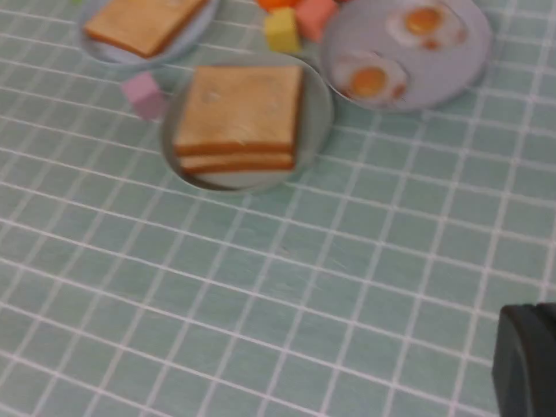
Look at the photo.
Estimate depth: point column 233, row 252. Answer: 0.508m
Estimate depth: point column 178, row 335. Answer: 0.480m
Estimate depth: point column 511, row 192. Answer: 0.471m
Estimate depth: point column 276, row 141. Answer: 0.504m
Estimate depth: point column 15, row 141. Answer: 0.645m
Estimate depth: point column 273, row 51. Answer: 0.624m
